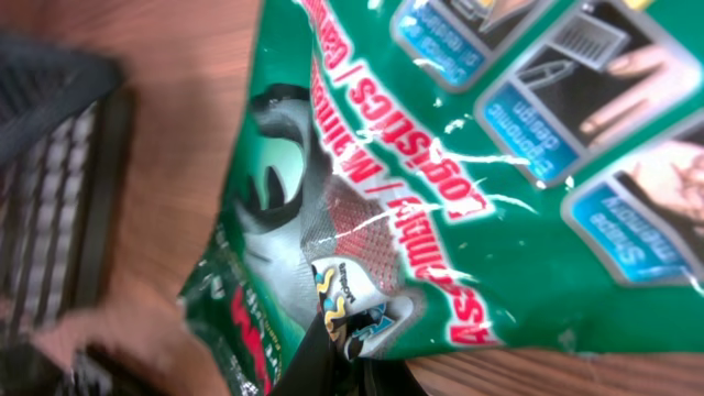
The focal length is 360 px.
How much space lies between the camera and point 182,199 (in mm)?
403

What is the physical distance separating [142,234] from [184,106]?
0.546 ft

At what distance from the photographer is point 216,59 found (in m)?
0.397

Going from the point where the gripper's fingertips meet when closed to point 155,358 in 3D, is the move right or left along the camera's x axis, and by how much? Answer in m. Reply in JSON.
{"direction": "left", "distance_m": 0.219}

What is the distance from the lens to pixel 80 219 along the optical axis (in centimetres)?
44.6

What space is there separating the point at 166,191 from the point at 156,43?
0.205m

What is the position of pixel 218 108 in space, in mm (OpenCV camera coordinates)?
(-141, -96, 386)

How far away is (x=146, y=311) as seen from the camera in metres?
0.419

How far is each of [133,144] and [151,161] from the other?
0.052m

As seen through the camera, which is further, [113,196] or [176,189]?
[113,196]

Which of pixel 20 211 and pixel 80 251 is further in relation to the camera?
pixel 80 251

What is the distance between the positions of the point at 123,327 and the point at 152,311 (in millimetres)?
65

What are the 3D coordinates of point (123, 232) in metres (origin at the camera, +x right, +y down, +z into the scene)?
(-0.293, 0.047, 0.461)

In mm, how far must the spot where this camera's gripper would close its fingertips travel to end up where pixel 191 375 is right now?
350

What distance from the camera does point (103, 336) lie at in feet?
1.517

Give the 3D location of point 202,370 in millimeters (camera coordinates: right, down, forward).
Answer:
(-148, 176, 359)

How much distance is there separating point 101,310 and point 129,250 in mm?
100

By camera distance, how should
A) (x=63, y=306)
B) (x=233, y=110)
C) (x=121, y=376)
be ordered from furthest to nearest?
(x=63, y=306) > (x=121, y=376) > (x=233, y=110)

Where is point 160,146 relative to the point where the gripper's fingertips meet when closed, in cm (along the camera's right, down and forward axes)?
(-23.2, -9.6, 34.2)

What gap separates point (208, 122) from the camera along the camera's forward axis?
39.2 cm

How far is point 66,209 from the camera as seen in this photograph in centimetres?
43.0

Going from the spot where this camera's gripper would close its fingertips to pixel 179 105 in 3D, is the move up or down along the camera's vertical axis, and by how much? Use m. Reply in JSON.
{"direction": "up", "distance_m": 0.144}

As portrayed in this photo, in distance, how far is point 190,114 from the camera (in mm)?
411

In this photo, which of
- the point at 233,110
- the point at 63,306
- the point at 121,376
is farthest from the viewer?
the point at 63,306

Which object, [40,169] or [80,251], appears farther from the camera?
[80,251]

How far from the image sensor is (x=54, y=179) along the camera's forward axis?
1.365 ft

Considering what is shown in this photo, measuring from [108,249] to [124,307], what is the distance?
8.7 cm
